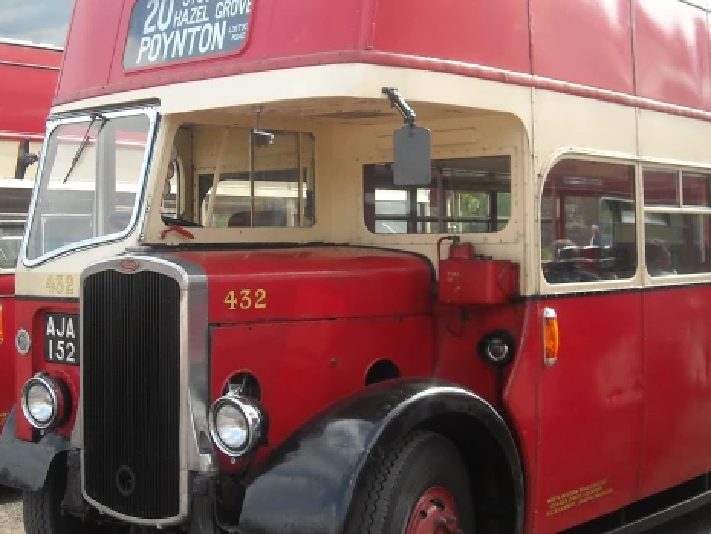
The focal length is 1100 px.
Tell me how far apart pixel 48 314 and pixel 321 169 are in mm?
1630

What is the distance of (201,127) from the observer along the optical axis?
541 centimetres

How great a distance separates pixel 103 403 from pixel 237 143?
1552 millimetres

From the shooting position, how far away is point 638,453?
5966mm

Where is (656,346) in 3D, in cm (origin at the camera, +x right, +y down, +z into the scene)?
(165, 43, 615)

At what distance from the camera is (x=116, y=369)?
4647 mm

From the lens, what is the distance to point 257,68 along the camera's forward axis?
15.6 ft

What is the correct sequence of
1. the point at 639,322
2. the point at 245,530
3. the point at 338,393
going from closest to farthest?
1. the point at 245,530
2. the point at 338,393
3. the point at 639,322

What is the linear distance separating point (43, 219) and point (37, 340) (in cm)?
63

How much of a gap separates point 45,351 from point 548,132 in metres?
2.65

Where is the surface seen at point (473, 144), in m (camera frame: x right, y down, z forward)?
(0.58, -0.60, 5.43)

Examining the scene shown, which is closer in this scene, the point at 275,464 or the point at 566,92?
the point at 275,464

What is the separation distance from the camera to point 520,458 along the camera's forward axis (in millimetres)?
5109

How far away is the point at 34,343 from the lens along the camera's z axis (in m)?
5.26

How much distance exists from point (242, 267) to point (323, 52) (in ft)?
3.20

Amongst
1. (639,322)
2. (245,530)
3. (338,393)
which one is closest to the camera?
(245,530)

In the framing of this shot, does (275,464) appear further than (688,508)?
No

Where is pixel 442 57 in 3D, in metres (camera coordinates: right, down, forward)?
(0.38, -0.92, 4.84)

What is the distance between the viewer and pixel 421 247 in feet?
18.2

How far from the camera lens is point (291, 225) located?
18.9 feet

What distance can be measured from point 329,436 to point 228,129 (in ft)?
6.19

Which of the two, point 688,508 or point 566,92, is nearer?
point 566,92

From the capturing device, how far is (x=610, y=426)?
5731mm
